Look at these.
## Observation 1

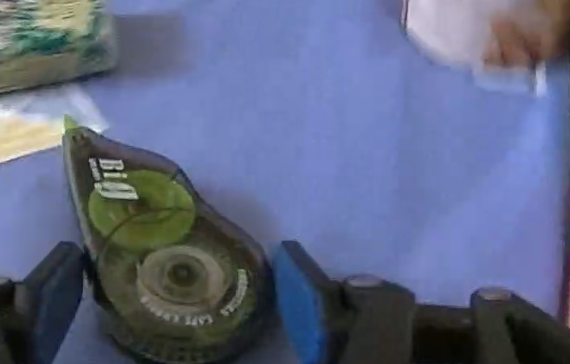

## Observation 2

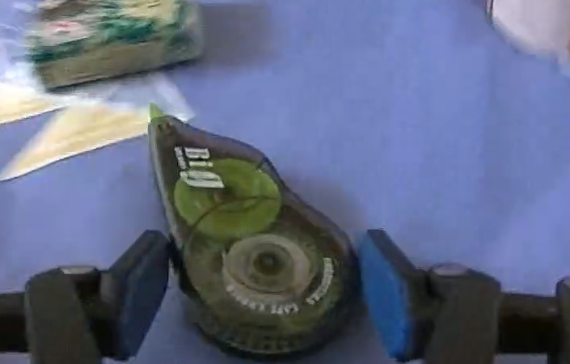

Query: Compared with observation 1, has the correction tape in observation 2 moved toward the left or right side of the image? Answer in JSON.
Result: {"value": "right"}
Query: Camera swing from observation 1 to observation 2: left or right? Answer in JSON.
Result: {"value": "left"}
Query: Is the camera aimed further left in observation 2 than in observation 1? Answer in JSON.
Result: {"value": "yes"}
